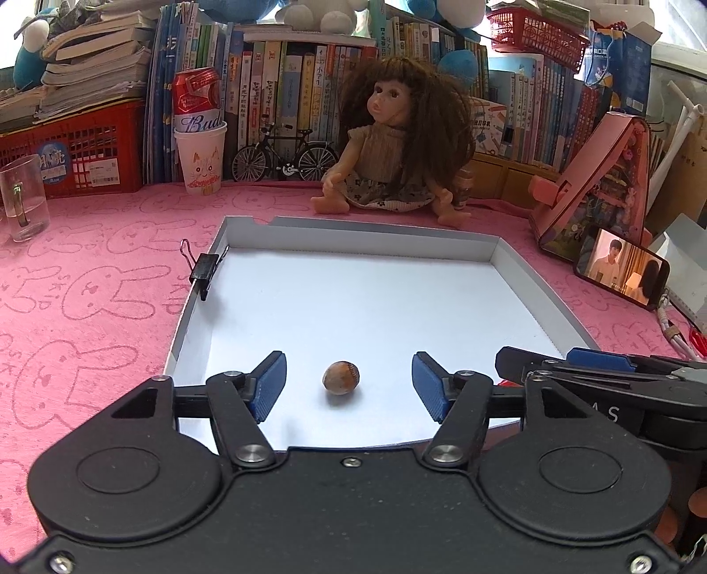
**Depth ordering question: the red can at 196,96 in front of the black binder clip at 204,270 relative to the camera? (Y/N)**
N.

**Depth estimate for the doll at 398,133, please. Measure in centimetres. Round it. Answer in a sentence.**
The doll at 398,133 sits 41 centimetres from the camera.

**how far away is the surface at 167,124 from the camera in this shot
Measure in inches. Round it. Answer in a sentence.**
The surface at 167,124 appears at a camera distance of 16 inches.

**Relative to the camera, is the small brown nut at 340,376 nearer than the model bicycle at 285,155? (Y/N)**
Y.

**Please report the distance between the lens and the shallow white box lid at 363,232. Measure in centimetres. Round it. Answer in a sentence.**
The estimated depth of the shallow white box lid at 363,232 from the camera is 32 centimetres.

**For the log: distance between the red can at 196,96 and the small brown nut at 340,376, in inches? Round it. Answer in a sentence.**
The Euclidean distance from the red can at 196,96 to the small brown nut at 340,376 measures 15 inches.

